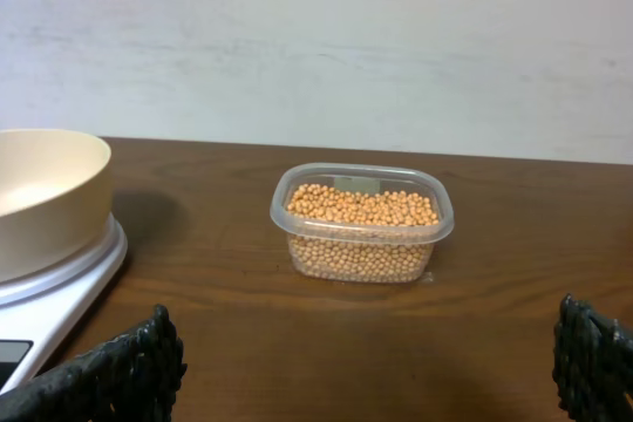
How much do the fingers need to go left or right to get in line with the scale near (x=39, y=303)? In inches, please. No need to be exact.
9 inches to the left, approximately.
Along the gripper's forward direction, how far do the fingertips have left to the scale? In inches, please. No need to be exact.
Still 6 inches.
